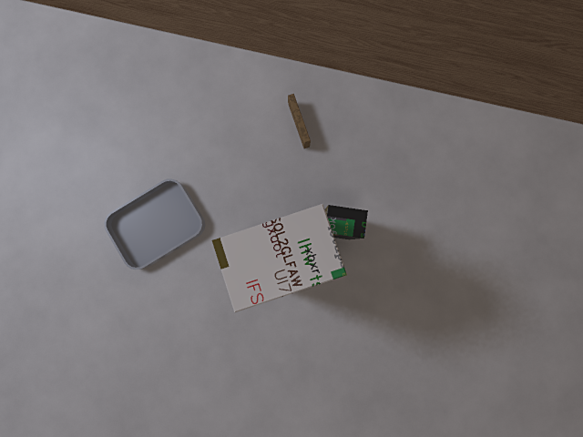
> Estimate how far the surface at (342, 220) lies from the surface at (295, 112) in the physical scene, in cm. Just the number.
14.8
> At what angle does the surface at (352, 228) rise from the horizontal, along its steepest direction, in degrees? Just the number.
0
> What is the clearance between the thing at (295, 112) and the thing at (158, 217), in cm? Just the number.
14.4
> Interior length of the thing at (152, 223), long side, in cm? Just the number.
9.5
